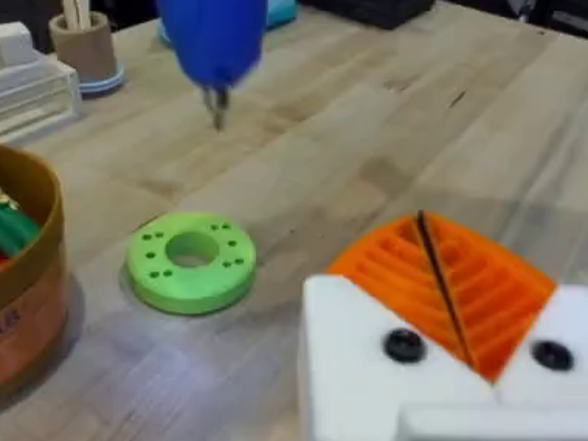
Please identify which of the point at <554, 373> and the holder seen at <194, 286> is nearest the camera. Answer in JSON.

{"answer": "point at <554, 373>"}

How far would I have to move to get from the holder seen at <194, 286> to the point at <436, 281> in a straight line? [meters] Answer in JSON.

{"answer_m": 0.247}

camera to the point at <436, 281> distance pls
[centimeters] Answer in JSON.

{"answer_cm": 13.8}

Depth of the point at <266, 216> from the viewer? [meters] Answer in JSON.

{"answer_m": 0.456}

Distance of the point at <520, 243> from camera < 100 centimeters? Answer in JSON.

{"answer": true}

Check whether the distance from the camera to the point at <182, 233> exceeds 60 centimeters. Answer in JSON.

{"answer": false}

